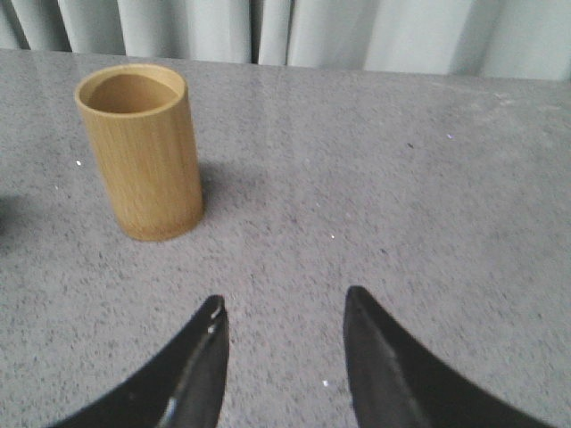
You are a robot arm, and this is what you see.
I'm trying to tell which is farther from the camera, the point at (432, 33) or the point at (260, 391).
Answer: point at (432, 33)
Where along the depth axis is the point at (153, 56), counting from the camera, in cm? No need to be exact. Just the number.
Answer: 67
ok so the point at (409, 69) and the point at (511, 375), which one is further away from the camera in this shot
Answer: point at (409, 69)
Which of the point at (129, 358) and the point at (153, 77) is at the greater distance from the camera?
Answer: point at (153, 77)
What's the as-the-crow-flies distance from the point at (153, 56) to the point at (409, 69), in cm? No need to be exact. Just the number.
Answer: 38
